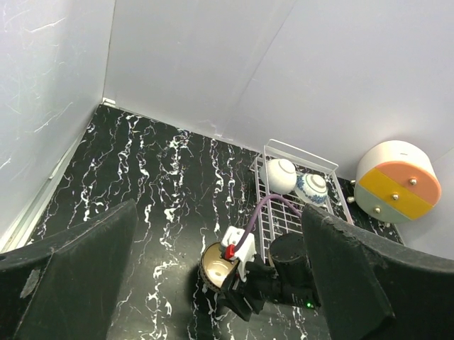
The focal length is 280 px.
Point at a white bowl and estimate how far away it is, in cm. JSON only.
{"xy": [281, 170], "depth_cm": 80.4}
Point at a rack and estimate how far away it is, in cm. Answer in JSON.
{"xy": [278, 221], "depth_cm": 80.7}
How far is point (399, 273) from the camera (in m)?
0.067
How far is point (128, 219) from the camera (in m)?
0.135
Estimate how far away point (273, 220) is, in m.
0.800
